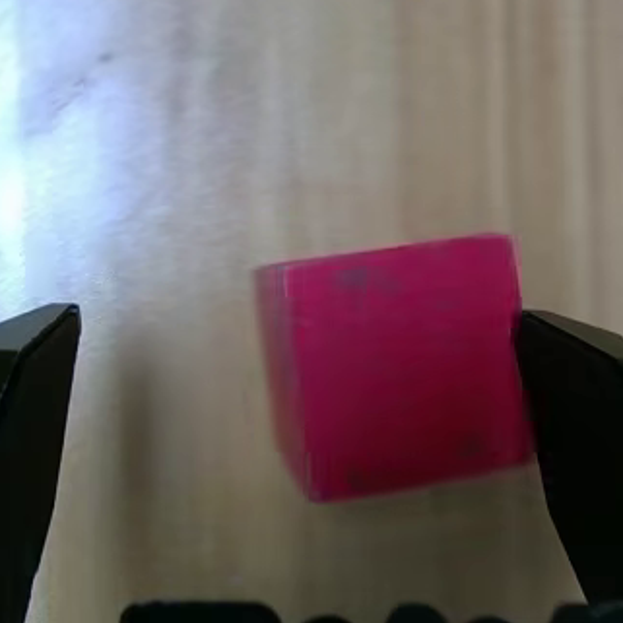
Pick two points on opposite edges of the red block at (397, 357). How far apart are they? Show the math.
True span ≈ 3.7 cm
Opposite edges: (382, 249), (416, 487)
Span in the image = √((416 − 382)² + (487 − 249)²) = 240 px
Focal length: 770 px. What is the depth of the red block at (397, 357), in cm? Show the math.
Depth = focal length × true span ÷ span in the image = 770 × 3.7 ÷ 240 = 11.9 cm
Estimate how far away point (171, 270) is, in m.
0.163
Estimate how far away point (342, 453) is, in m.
0.118
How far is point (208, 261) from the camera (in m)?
0.164
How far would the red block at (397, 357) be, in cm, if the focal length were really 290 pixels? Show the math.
Depth = focal length × true span ÷ span in the image = 290 × 3.7 ÷ 240 = 4.5 cm
